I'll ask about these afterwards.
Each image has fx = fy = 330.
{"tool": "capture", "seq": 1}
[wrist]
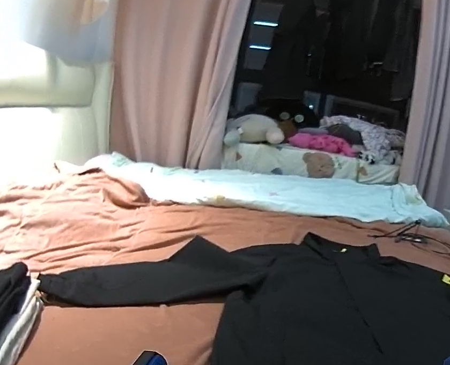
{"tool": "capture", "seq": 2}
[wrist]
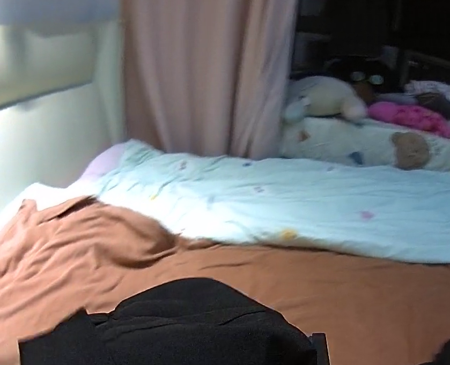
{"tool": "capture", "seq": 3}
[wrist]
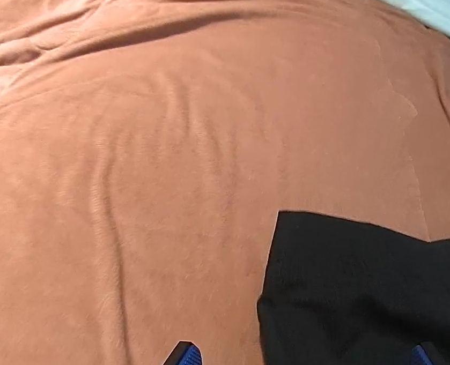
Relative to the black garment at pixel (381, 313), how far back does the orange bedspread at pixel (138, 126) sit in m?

0.09

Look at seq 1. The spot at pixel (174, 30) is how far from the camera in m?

1.77

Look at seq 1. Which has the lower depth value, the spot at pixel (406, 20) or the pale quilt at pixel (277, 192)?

pale quilt at pixel (277, 192)

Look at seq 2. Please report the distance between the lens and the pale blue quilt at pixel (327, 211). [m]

0.88

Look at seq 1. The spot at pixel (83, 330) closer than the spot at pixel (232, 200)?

yes

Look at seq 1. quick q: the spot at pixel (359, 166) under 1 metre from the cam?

no

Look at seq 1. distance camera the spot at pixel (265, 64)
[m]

2.20

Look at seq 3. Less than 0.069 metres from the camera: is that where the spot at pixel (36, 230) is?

no

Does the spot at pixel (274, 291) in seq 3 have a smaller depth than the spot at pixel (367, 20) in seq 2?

yes

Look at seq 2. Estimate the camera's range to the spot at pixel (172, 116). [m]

1.43

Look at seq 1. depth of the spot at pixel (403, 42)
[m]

2.00

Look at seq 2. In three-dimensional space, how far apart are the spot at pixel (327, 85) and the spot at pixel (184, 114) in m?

0.63

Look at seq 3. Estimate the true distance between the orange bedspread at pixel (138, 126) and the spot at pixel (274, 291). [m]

0.15

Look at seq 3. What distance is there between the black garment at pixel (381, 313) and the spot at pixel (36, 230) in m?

0.20

